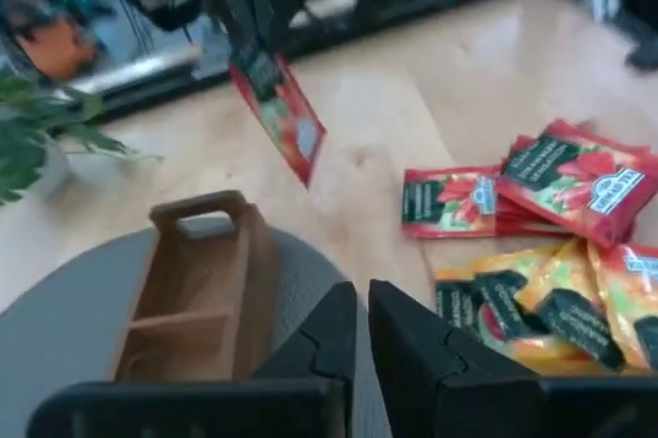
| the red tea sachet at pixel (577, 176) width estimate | 9 cm. |
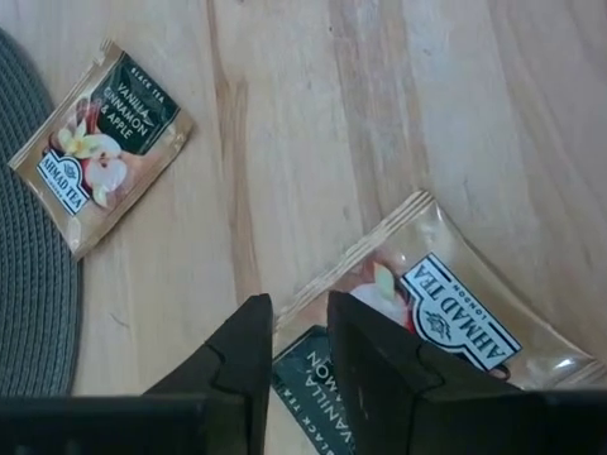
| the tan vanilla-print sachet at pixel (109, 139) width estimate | 7 cm. |
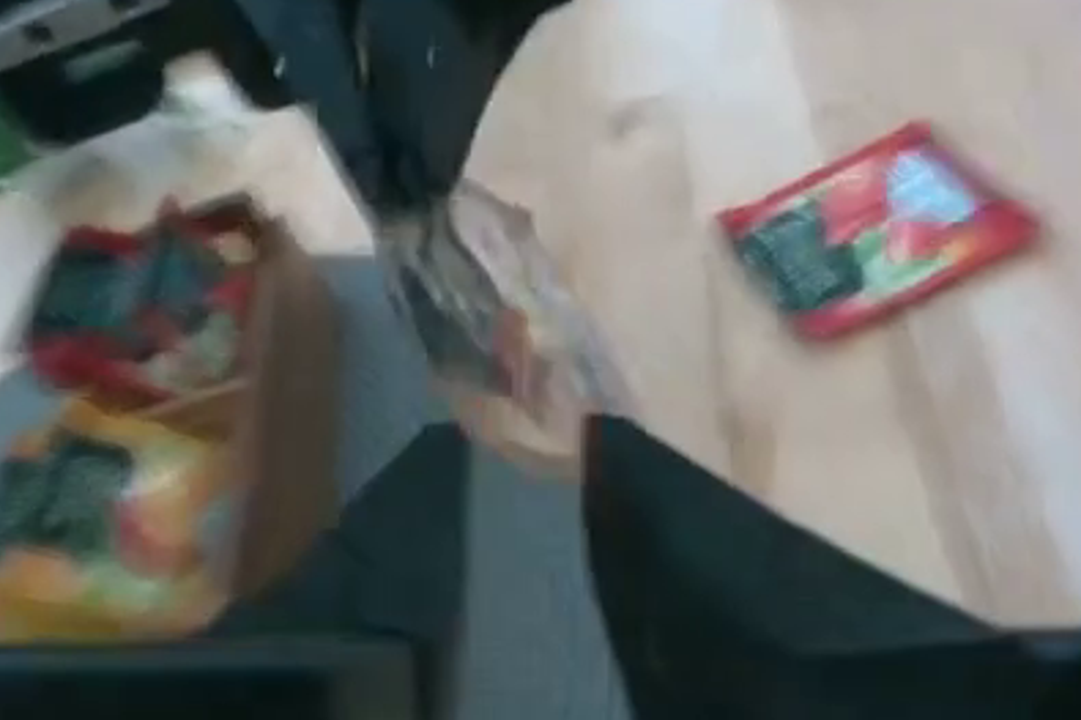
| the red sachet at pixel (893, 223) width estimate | 7 cm. |
